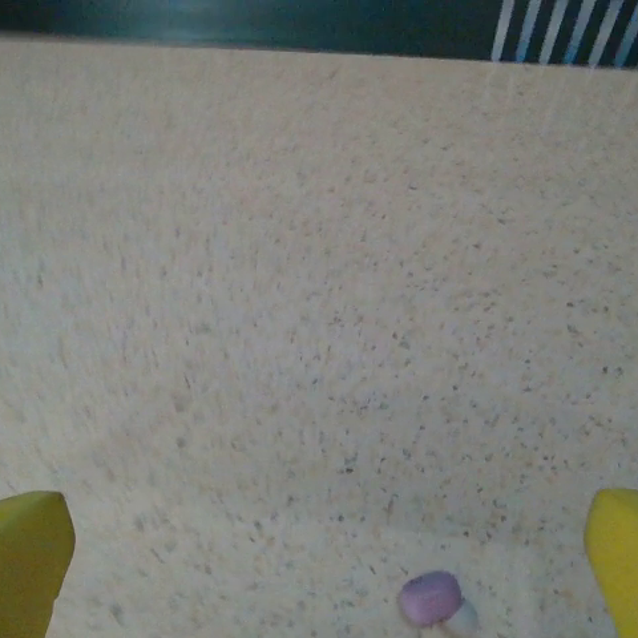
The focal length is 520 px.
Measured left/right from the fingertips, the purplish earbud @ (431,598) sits 37 mm to the right.
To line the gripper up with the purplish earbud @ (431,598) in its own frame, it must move 93 mm down.
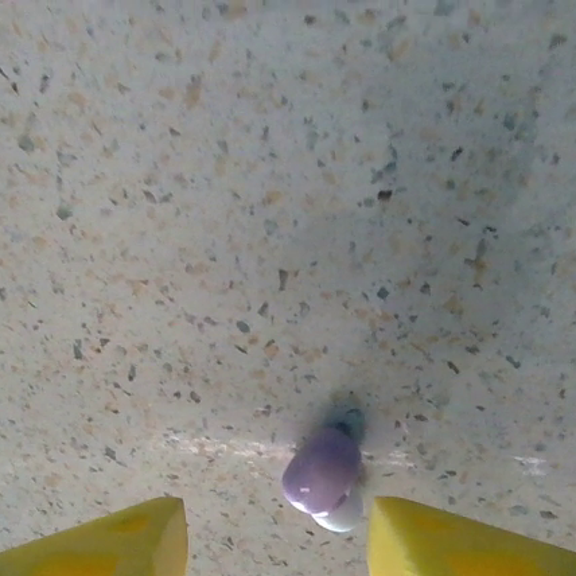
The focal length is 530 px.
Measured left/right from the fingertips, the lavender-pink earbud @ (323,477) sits 11 mm to the right.
